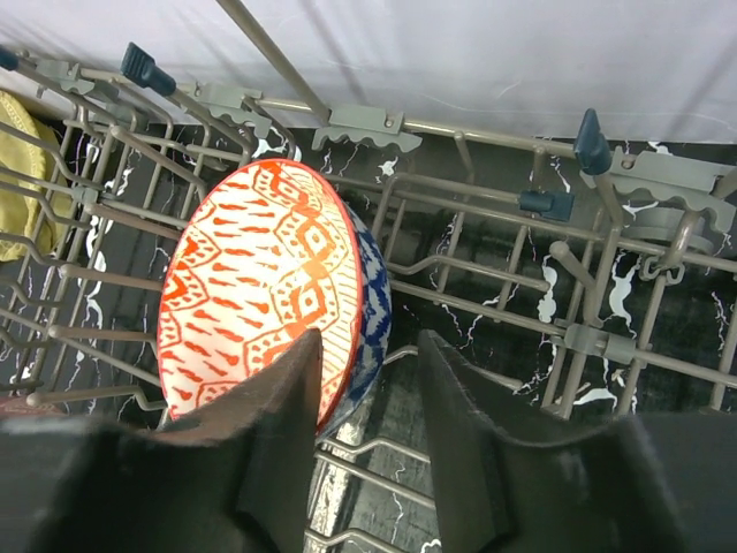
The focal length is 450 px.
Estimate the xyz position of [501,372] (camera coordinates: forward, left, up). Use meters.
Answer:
(0.229, -0.065, -0.046)

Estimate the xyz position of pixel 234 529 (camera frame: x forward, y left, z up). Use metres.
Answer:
(0.063, 0.020, -0.035)

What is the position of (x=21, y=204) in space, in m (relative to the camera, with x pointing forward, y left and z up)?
(0.331, 0.261, 0.057)

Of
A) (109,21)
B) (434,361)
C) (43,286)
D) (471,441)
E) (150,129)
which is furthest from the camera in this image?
(43,286)

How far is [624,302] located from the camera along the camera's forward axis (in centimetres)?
21.5

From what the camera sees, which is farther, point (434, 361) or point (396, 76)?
point (396, 76)

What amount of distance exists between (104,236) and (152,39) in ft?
0.564

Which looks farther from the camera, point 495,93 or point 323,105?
point 495,93

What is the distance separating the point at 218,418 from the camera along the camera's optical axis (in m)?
0.078

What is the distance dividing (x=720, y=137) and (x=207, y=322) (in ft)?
0.799

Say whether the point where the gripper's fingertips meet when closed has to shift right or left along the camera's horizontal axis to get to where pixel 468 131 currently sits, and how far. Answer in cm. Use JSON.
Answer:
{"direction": "right", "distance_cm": 3.8}

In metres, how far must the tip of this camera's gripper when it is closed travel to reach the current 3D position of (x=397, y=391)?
0.104

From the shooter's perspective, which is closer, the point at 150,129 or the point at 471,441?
the point at 471,441

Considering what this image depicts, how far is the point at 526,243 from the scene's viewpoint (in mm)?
232

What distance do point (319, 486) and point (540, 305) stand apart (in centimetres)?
15.5

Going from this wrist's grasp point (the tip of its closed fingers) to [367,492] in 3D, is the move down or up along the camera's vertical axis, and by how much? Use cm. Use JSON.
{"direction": "down", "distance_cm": 9.4}

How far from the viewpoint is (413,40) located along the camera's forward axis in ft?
0.582

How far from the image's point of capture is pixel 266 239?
0.181 metres

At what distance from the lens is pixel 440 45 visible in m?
0.177

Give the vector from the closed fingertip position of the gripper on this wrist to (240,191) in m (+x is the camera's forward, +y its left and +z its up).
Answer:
(0.036, 0.053, 0.056)

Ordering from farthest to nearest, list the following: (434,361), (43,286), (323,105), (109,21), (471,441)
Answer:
(43,286)
(109,21)
(323,105)
(434,361)
(471,441)

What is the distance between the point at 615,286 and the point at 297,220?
155mm

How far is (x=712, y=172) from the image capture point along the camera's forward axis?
0.140 meters

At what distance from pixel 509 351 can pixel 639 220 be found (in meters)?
0.085

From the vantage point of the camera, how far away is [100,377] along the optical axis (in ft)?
1.025

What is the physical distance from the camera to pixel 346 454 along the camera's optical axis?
0.247 m

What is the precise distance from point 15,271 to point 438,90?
35.4 centimetres
